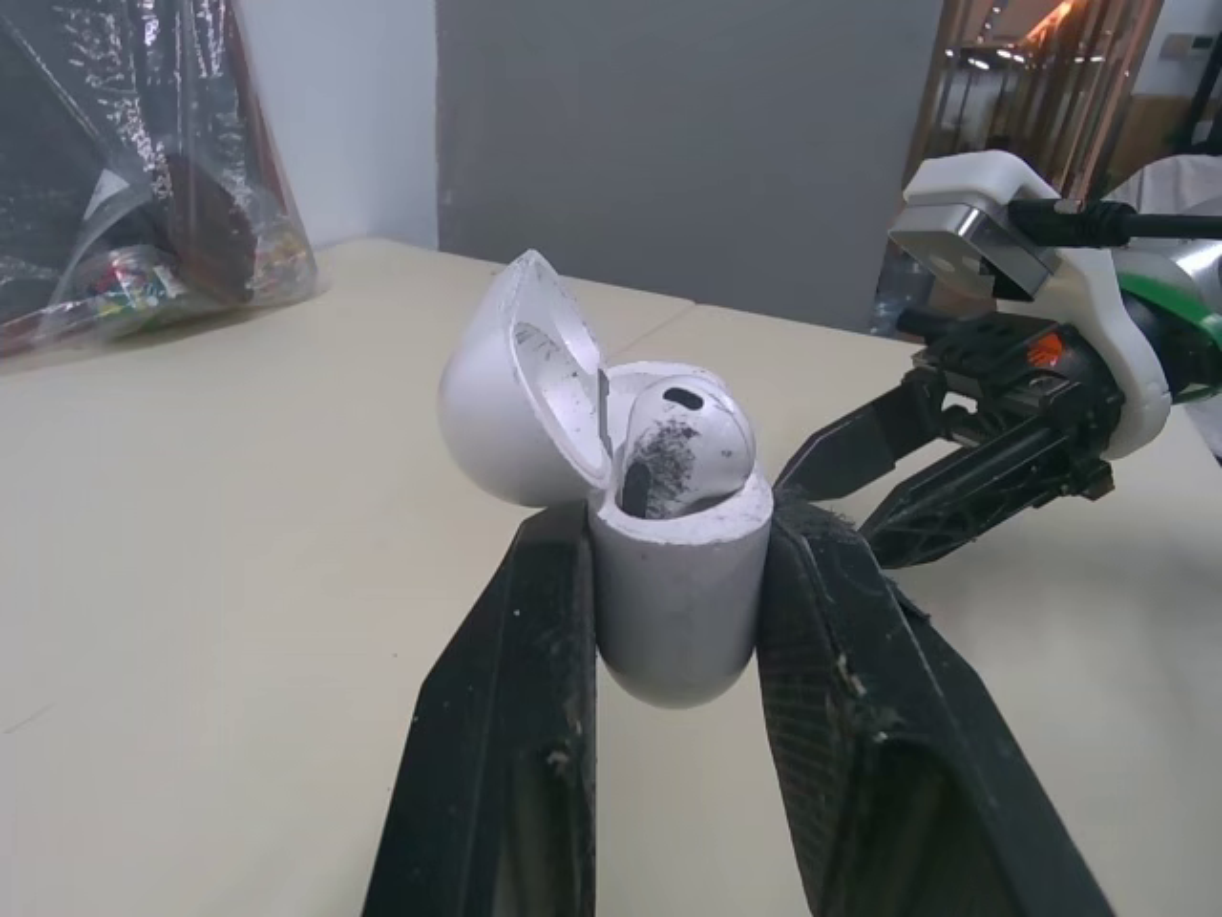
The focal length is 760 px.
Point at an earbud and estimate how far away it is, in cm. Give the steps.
Pixel: (690, 447)
Edges: (623, 447), (755, 447)
Span in pixels = 755 - 623 = 132 px
Actual span ~ 1.4 cm
Depth = focal length * actual span / span in pixels = 760 * 1.4 / 132 = 8.1 cm
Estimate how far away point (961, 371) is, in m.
0.233
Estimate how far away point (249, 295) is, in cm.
54.2
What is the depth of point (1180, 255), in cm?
21.5
